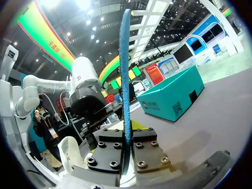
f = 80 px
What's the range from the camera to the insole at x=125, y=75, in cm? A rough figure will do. Looks like 8 cm.
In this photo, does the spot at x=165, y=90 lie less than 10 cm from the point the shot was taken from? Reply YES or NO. NO
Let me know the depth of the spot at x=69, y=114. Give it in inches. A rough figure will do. 66 in from the camera.
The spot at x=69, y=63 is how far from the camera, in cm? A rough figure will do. The depth is 511 cm.
